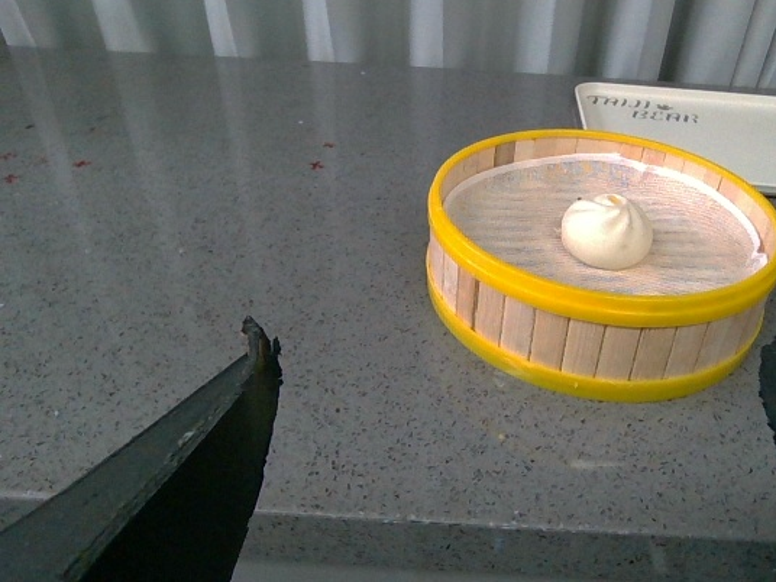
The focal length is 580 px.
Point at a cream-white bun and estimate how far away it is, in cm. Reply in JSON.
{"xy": [608, 230], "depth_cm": 34.6}
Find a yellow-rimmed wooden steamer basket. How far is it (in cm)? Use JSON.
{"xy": [579, 348], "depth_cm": 28.5}
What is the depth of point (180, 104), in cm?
64.1
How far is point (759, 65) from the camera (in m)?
0.779
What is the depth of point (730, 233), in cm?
38.5
